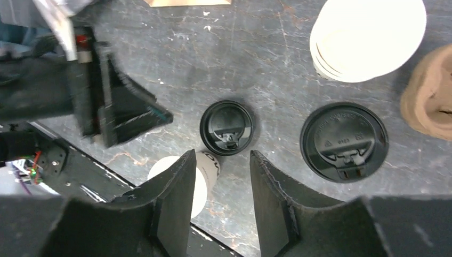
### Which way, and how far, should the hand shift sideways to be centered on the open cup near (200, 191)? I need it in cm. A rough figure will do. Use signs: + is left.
+3

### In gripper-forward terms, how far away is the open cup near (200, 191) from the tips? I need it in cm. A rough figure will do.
5

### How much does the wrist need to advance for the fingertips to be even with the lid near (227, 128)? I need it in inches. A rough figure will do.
7

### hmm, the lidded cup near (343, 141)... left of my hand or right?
right

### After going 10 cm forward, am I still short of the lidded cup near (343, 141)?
no

